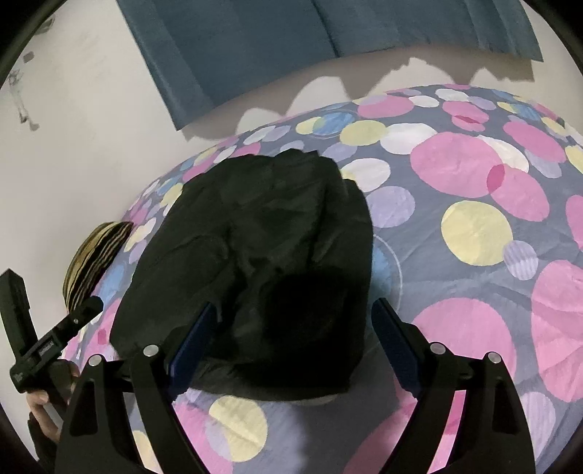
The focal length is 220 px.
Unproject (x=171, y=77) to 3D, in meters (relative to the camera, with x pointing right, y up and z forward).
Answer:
(-0.422, 0.573, 0.515)

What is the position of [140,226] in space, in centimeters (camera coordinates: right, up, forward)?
(-48.5, 5.5, 58.1)

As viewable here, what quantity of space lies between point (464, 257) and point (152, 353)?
0.252 meters

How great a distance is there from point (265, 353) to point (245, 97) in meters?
0.820

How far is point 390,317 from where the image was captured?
0.298ft

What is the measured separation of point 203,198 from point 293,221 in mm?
124

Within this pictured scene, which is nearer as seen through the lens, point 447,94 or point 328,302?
point 328,302

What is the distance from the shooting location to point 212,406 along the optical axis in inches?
6.55

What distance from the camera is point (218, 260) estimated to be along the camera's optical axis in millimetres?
177

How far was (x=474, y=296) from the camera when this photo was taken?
150 mm

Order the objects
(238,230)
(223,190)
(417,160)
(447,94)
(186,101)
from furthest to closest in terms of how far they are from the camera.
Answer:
(186,101) > (447,94) > (417,160) > (223,190) > (238,230)

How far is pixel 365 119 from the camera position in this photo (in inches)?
16.77

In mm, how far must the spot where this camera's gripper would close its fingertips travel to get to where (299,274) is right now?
31

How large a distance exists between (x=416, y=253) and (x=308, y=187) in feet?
0.421

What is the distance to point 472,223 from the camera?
195mm

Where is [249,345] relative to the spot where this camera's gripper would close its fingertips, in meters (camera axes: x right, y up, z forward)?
(-0.031, -0.029, 0.004)

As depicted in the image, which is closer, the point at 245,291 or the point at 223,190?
the point at 245,291

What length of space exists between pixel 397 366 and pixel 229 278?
0.434 feet

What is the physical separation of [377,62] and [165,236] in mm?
764

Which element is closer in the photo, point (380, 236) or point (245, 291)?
point (245, 291)

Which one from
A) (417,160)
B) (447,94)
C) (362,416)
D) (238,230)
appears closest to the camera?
(362,416)

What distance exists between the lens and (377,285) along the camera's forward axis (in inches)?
8.00

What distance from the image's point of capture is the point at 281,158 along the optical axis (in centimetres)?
22.2

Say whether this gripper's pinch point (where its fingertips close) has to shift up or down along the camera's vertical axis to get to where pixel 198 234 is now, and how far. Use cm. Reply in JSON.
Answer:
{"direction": "up", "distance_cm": 4.6}

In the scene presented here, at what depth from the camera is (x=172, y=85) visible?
545 millimetres

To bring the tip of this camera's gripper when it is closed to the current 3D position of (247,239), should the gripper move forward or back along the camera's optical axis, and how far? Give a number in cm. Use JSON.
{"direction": "forward", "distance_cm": 5.7}

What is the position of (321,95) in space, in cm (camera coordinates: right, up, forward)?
(9.1, 50.6, 63.4)
